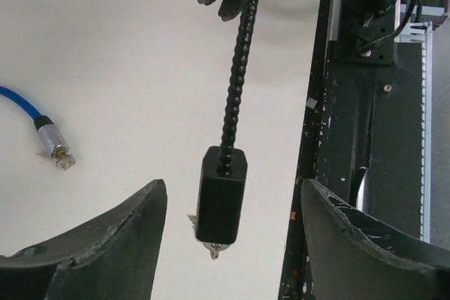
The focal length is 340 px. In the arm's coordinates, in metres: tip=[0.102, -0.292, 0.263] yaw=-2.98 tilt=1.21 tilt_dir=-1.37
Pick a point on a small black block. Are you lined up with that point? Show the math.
Small black block: at (221, 187)
Spot straight below the gripper: (233, 184)
Error right in the image ~ -0.003 m
Error up in the image ~ -0.006 m
Image right, in the arm's axes = (cos(yaw), sin(yaw)) = (cos(-2.98), sin(-2.98)) = (-0.987, -0.161)
Image up, in the arm's axes = (-sin(yaw), cos(yaw)) = (0.161, -0.987)
Move = error right * image right + error up * image up = -0.003 * (-0.987, -0.161) + (-0.006) * (0.161, -0.987) = (0.002, 0.006) m
Goal = tip + move = (0.102, -0.292) + (0.002, 0.006) = (0.104, -0.286) m
Distance to move = sqrt(0.002**2 + 0.006**2) = 0.006 m
Lined up (within 0.02 m)? 0.006 < 0.02, so yes
